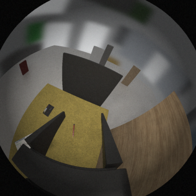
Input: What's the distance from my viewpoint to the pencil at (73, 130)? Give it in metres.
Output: 0.366 metres
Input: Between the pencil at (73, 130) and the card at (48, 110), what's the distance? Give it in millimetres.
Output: 224 millimetres
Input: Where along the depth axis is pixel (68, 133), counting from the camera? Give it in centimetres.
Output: 34.8 centimetres
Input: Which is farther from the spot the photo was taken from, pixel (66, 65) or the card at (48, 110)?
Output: Pixel (66, 65)
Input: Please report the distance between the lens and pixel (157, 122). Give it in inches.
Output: 12.9 inches
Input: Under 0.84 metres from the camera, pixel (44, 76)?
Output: No
